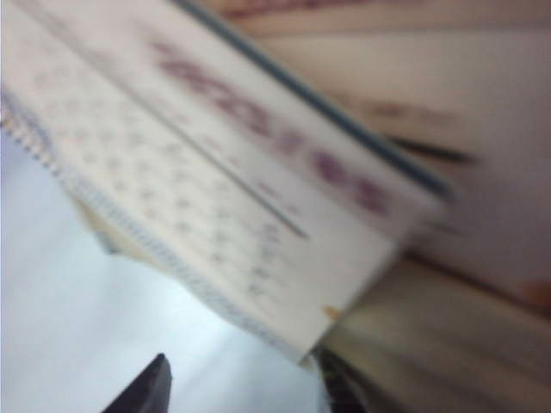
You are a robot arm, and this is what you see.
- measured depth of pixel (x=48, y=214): 240 millimetres
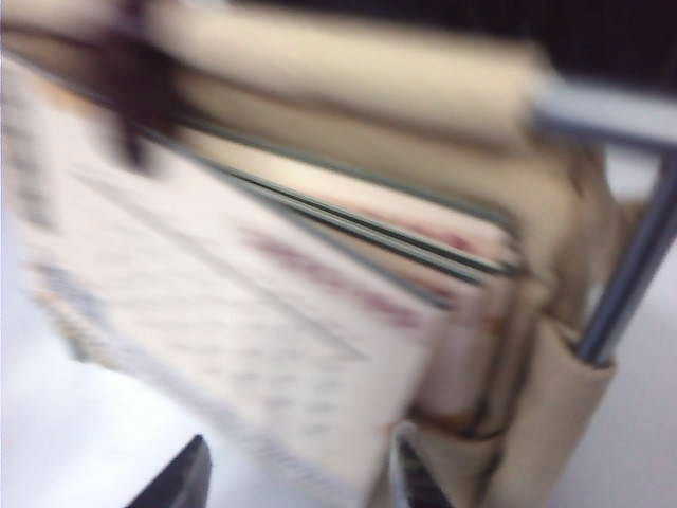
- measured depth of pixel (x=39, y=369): 228 millimetres
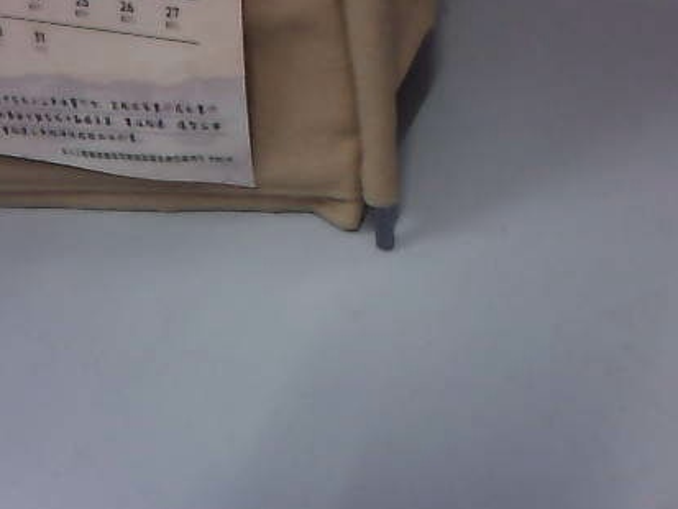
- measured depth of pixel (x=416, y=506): 157 millimetres
